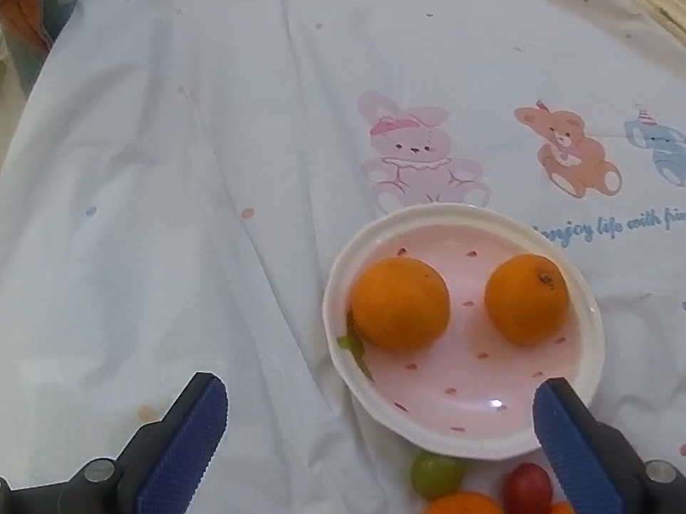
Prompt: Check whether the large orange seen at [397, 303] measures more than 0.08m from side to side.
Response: no

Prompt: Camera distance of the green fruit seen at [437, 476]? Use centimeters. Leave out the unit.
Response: 22.4

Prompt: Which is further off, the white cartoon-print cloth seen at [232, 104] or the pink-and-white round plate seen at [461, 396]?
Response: white cartoon-print cloth

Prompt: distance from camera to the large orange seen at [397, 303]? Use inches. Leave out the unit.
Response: 10.1

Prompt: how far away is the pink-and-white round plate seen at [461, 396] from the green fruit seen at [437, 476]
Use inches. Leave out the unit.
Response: 2.6

